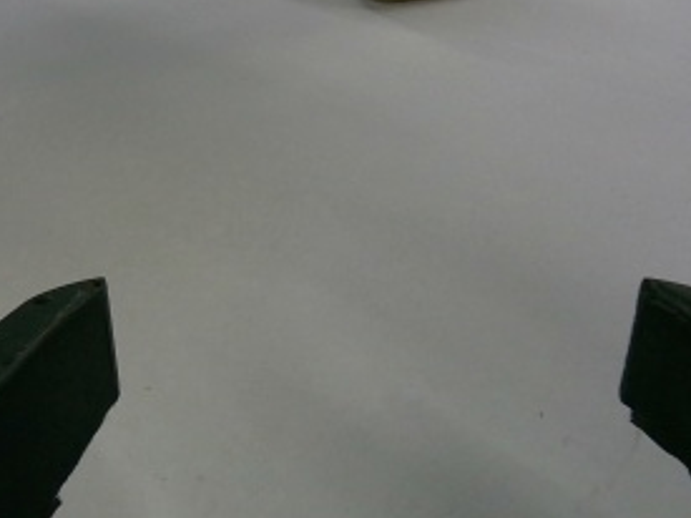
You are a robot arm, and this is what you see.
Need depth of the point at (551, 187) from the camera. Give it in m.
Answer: Roughly 0.193 meters from the viewpoint.
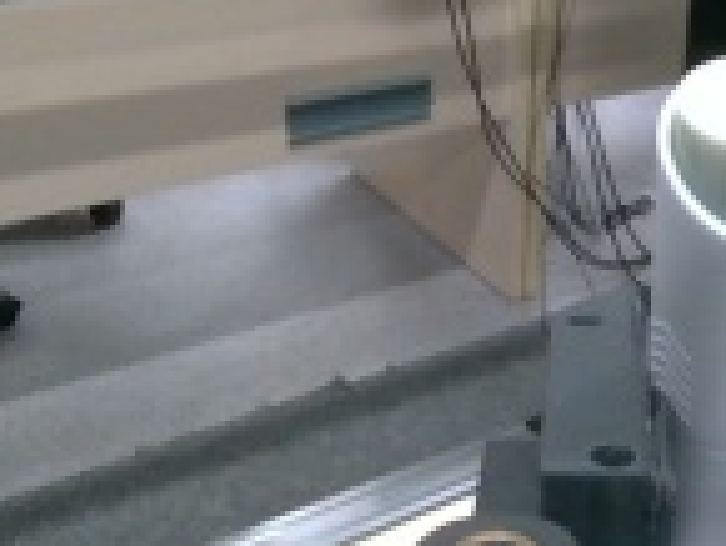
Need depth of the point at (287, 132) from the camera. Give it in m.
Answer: Roughly 1.485 meters from the viewpoint.
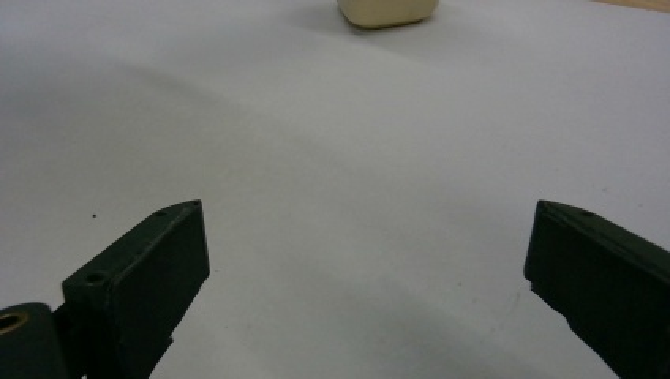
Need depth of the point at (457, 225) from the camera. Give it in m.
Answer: Roughly 0.159 meters from the viewpoint.
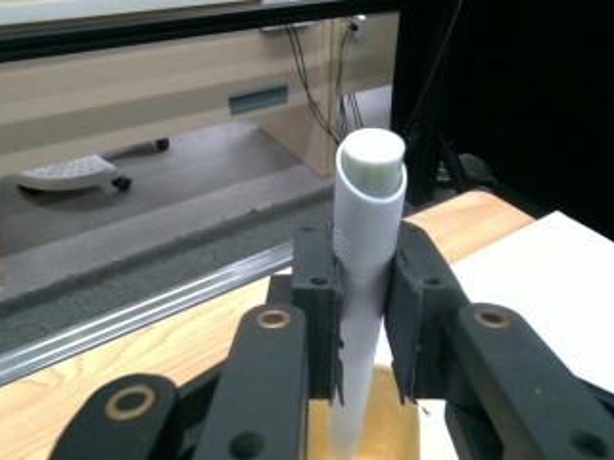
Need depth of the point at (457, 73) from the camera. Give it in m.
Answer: Roughly 1.266 meters from the viewpoint.
